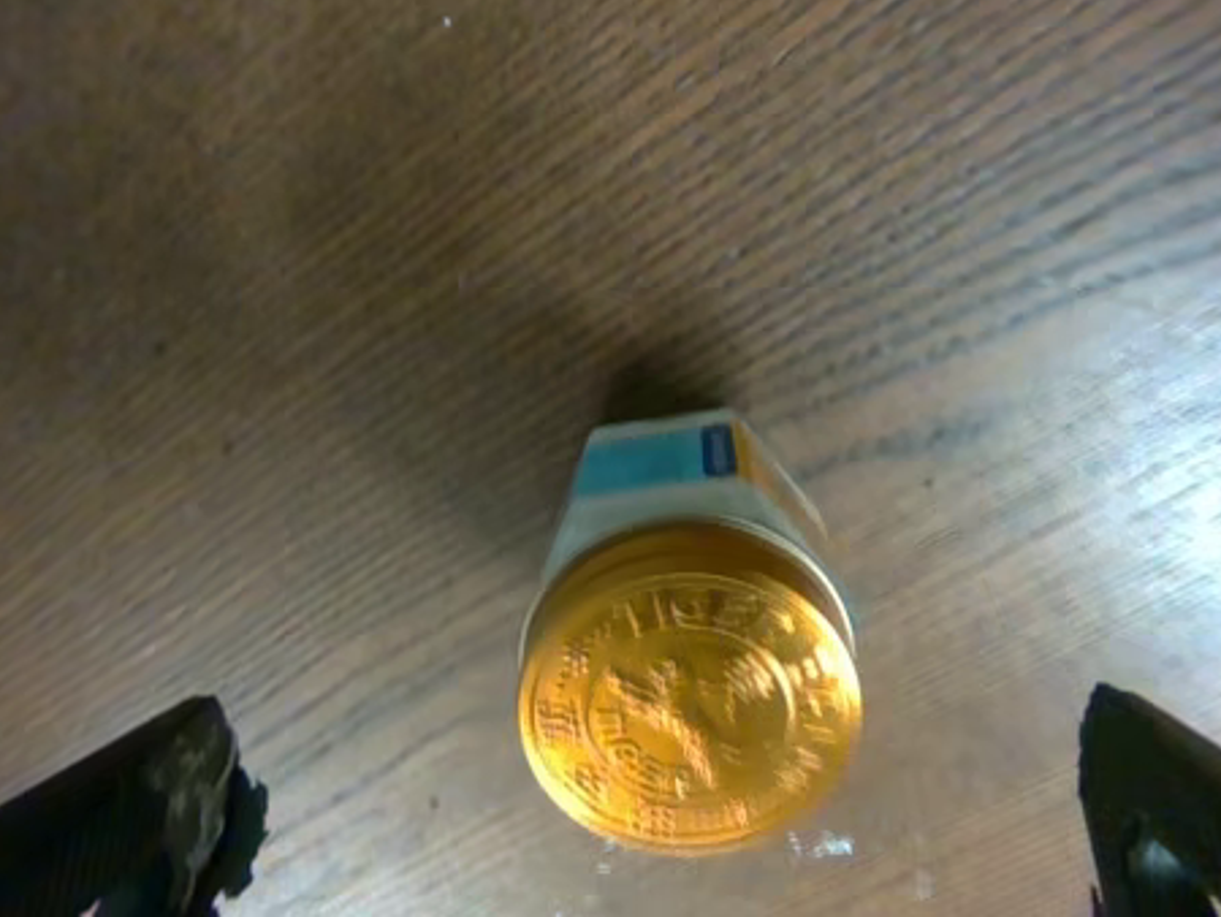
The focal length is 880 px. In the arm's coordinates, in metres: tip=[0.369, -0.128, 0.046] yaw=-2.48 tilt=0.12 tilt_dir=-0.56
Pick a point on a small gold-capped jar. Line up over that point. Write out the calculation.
Small gold-capped jar: at (690, 687)
Spot straight below the gripper: (623, 737)
Offset right in the image ≈ 0.006 m
Offset up in the image ≈ 0.006 m
Image right, in the arm's axes = (cos(yaw), sin(yaw)) = (cos(-2.48), sin(-2.48)) = (-0.789, -0.614)
Image up, in the arm's axes = (-sin(yaw), cos(yaw)) = (0.614, -0.789)
Move = offset right × image right + offset up × image up = 0.006 × (-0.789, -0.614) + 0.006 × (0.614, -0.789) = (-0.001, -0.008) m
Goal = tip + move = (0.369, -0.128) + (-0.001, -0.008) = (0.368, -0.136) m
Distance to move = √((-0.001)² + (-0.008)²) = 0.008 m
Lined up already (within 0.02 m)? 0.008 < 0.02, so yes
